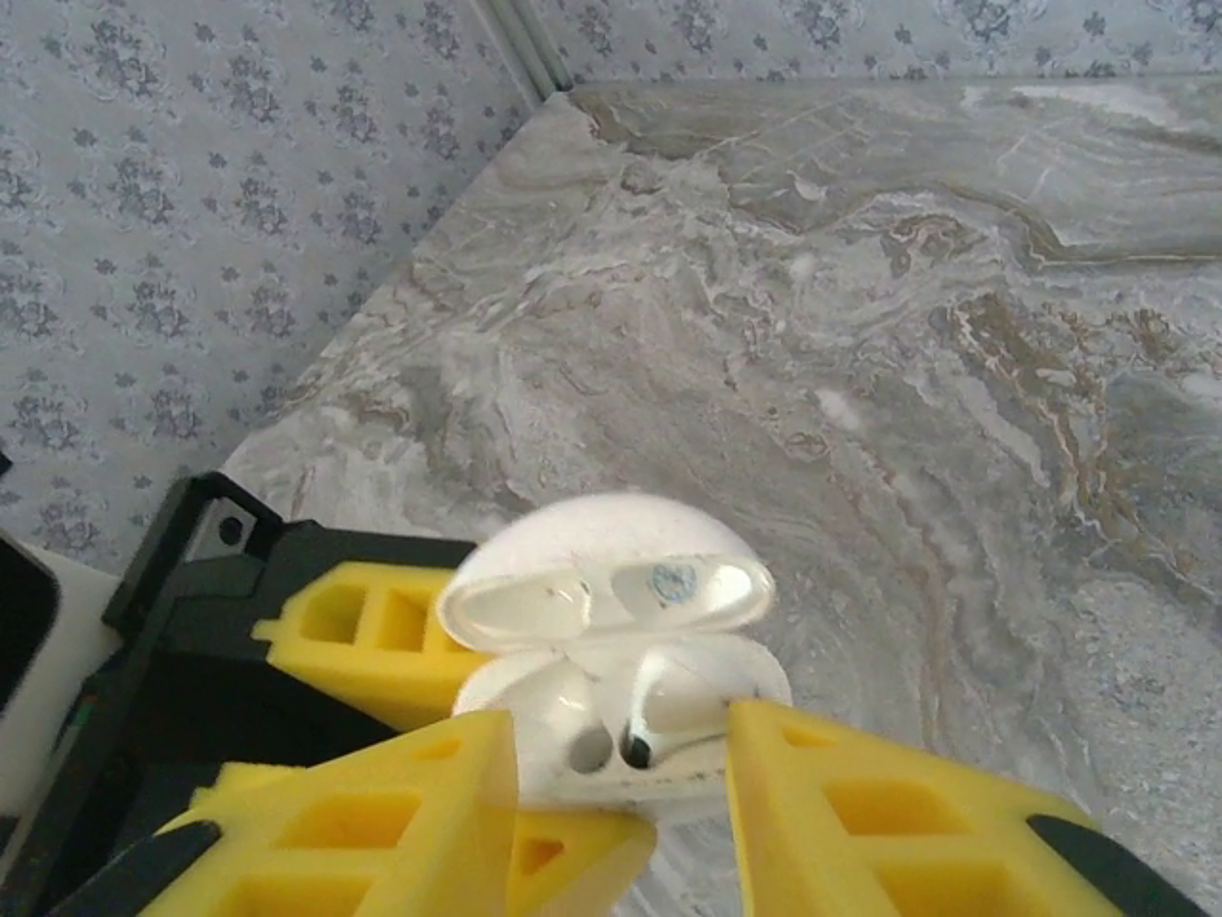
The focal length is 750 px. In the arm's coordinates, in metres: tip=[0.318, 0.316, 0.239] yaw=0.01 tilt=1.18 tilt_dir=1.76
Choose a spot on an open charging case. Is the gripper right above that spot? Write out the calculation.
Open charging case: pixel (545, 698)
Where the gripper would land: (636, 752)
Error right in the image ≈ -0.013 m
Error up in the image ≈ 0.009 m
Image right, in the arm's axes = (cos(yaw), sin(yaw)) = (cos(0.01), sin(0.01)) = (1.000, 0.010)
Image up, in the arm's axes = (-sin(yaw), cos(yaw)) = (-0.010, 1.000)
Move = error right * image right + error up * image up = -0.013 * (1.000, 0.010) + 0.009 * (-0.010, 1.000) = (-0.013, 0.009) m
New position = tip + move = (0.318, 0.316) + (-0.013, 0.009) = (0.305, 0.325) m
Length of the move = sqrt((-0.013)^2 + 0.009^2) = 0.016 m
Lined up (within 0.02 m)? 0.016 < 0.02, so yes
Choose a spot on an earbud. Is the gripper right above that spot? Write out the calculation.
Earbud: pixel (650, 723)
Where the gripper would land: (636, 752)
Error right in the image ≈ 0.003 m
Error up in the image ≈ 0.002 m
Image right, in the arm's axes = (cos(yaw), sin(yaw)) = (cos(0.01), sin(0.01)) = (1.000, 0.010)
Image up, in the arm's axes = (-sin(yaw), cos(yaw)) = (-0.010, 1.000)
Move = error right * image right + error up * image up = 0.003 * (1.000, 0.010) + 0.002 * (-0.010, 1.000) = (0.003, 0.002) m
New position = tip + move = (0.318, 0.316) + (0.003, 0.002) = (0.321, 0.318) m
Length of the move = sqrt(0.003^2 + 0.002^2) = 0.004 m
Lined up (within 0.02 m)? 0.004 < 0.02, so yes
